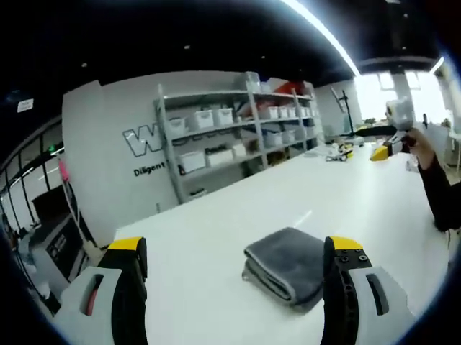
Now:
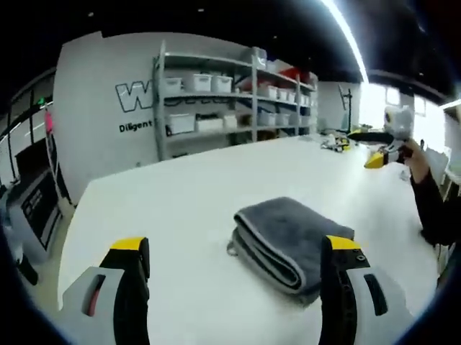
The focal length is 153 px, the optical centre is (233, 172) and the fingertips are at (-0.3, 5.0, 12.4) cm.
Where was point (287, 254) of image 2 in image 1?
[283, 278]
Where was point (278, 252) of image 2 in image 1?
[276, 277]
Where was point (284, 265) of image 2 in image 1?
[281, 285]
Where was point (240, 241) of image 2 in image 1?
[251, 269]
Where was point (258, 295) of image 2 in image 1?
[267, 308]
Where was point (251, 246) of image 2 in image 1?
[258, 273]
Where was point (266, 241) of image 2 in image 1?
[268, 268]
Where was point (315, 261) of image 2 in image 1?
[307, 278]
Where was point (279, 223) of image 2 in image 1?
[279, 253]
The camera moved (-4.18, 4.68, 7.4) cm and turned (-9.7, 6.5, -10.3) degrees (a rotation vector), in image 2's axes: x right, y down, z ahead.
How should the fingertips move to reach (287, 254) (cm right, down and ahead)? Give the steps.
In image 1: (283, 278)
Lens distortion: significant, but it mostly cancels in the depth
Corrected for the turn = (283, 278) rotated by (9.7, -6.5, 10.3) degrees = (246, 246)
Parallax in x = 246 - 287 = -41 px
Pixels from centre = 246 - 233 = 13 px
Depth = (focal length * move right - pixels from centre * move ahead) / parallax = (153 * (-4.18) - 13 * 7.4) / (-41) = (-639.54 - 96.2) / (-41) = -735.74 / (-41) = 17.9 cm
Right of the camera ≈ 7.5 cm
Down from the camera ≈ 11.4 cm
Offset = (right, down, depth) - fingertips = (7.5, 11.4, 17.9) - (-0.3, 5.0, 12.4) = (7.8, 6.4, 5.5) cm
Between the fingers? no
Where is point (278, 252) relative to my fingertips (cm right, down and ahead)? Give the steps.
In image 1: (276, 277)
Lens distortion: significant, but it mostly cancels in the depth
Corrected for the turn = (276, 277) rotated by (9.7, -6.5, 10.3) degrees = (240, 245)
Parallax in x = 240 - 278 = -38 px
Pixels from centre = 240 - 233 = 7 px
Depth = (focal length * move right - pixels from centre * move ahead) / parallax = (153 * (-4.18) - 7 * 7.4) / (-38) = (-639.54 - 51.8) / (-38) = -691.34 / (-38) = 18.2 cm
Right of the camera ≈ 6.2 cm
Down from the camera ≈ 11.1 cm
Offset = (right, down, depth) - fingertips = (6.2, 11.1, 18.2) - (-0.3, 5.0, 12.4) = (6.5, 6.1, 5.8) cm
Between the fingers? no
